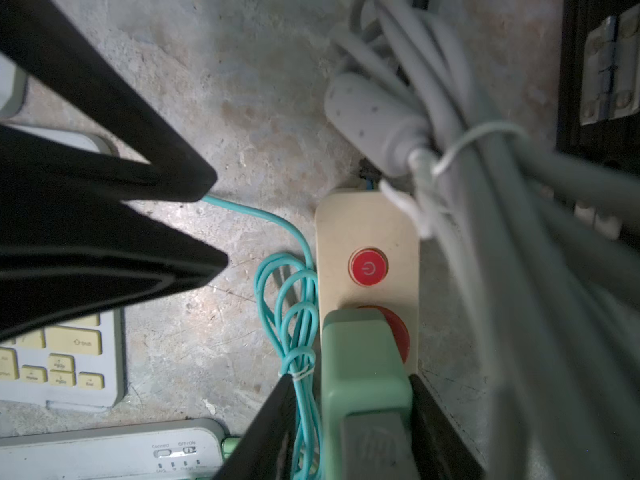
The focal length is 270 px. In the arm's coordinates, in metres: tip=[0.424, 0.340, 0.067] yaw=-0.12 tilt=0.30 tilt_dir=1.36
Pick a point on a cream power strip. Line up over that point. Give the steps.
Cream power strip: at (366, 225)
Where the gripper would land: (343, 391)
Offset right in the image ≈ 0.011 m
Offset up in the image ≈ 0.052 m
Image right, in the arm's axes = (cos(yaw), sin(yaw)) = (cos(-0.12), sin(-0.12)) = (0.993, -0.120)
Image up, in the arm's axes = (-sin(yaw), cos(yaw)) = (0.120, 0.993)
Move = offset right × image right + offset up × image up = 0.011 × (0.993, -0.120) + 0.052 × (0.120, 0.993) = (0.017, 0.050) m
New position = tip + move = (0.424, 0.340) + (0.017, 0.050) = (0.441, 0.390) m
Distance to move = √(0.017² + 0.050²) = 0.053 m
Lined up to begin with (within 0.02 m)? 0.053 ≥ 0.02, so no
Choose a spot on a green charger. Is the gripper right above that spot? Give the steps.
Green charger: at (362, 357)
Where the gripper would land: (343, 391)
Offset right in the image ≈ 0.006 m
Offset up in the image ≈ 0.018 m
Image right, in the arm's axes = (cos(yaw), sin(yaw)) = (cos(-0.12), sin(-0.12)) = (0.993, -0.120)
Image up, in the arm's axes = (-sin(yaw), cos(yaw)) = (0.120, 0.993)
Move = offset right × image right + offset up × image up = 0.006 × (0.993, -0.120) + 0.018 × (0.120, 0.993) = (0.008, 0.017) m
New position = tip + move = (0.424, 0.340) + (0.008, 0.017) = (0.432, 0.357) m
Distance to move = √(0.008² + 0.017²) = 0.019 m
Lined up (within 0.02 m)? 0.019 < 0.02, so yes
